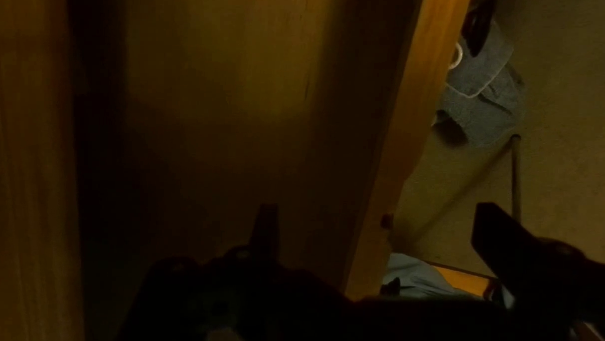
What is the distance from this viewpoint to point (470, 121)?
0.64 meters

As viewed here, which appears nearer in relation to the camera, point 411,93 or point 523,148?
point 411,93

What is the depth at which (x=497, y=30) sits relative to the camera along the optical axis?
2.063 feet

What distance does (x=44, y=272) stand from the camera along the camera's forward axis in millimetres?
180

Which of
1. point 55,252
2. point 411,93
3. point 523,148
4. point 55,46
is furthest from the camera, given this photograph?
point 523,148

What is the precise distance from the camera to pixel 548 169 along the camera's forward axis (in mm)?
739

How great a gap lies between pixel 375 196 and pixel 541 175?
769 millimetres

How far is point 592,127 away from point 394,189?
775 mm

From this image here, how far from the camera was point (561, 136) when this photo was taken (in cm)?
71.5

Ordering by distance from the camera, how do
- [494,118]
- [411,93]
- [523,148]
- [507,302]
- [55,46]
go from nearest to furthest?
[411,93], [55,46], [507,302], [494,118], [523,148]

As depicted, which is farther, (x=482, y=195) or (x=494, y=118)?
(x=482, y=195)

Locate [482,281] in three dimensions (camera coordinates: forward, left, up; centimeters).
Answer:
(49.1, -24.4, -15.1)

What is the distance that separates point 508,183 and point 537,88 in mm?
197

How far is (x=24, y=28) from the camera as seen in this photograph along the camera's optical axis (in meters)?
0.14

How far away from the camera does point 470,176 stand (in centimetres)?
77.4

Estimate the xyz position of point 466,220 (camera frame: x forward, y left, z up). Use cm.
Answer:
(80.3, -36.2, -11.1)

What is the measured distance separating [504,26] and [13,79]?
29.90 inches

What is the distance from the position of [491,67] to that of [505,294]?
0.36 m

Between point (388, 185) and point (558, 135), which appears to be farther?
point (558, 135)

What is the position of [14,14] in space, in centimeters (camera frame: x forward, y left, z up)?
(13.7, 10.6, 5.7)

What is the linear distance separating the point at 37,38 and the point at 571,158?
34.01 inches

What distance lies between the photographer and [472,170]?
77.0 centimetres

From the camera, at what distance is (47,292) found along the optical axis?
0.18 metres
